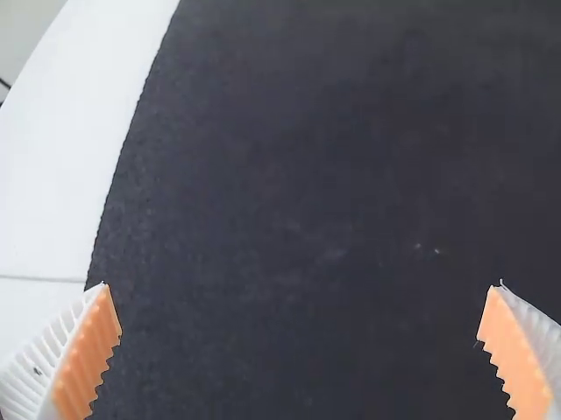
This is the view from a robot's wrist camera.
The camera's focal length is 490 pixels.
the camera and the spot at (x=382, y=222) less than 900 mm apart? yes
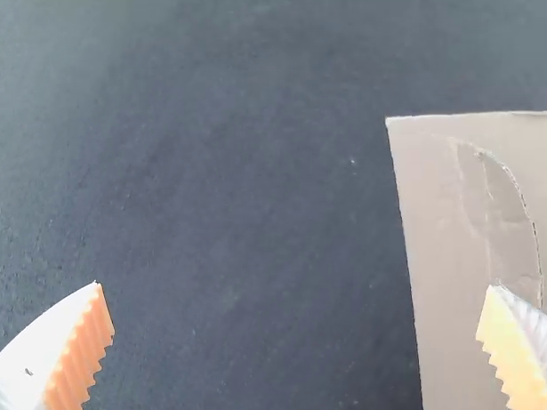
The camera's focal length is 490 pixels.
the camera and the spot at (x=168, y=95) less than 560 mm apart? yes
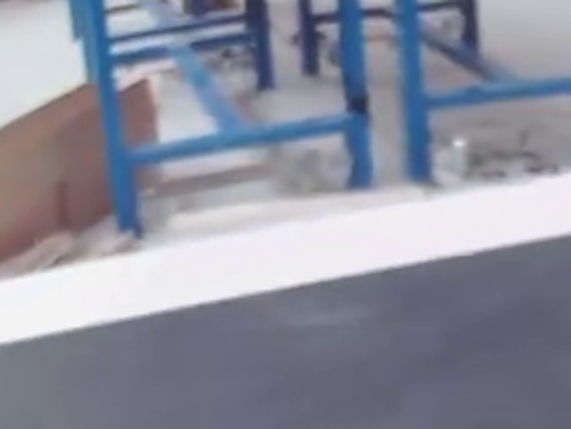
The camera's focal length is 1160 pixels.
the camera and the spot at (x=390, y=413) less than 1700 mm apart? yes
